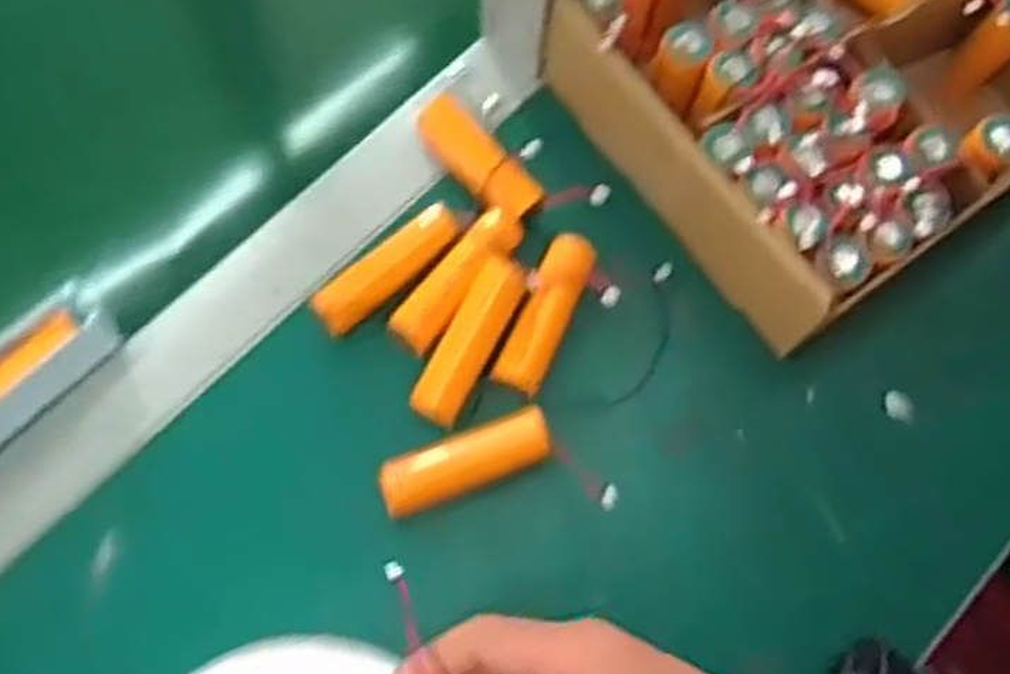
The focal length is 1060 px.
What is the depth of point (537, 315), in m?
0.465
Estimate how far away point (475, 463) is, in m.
0.442
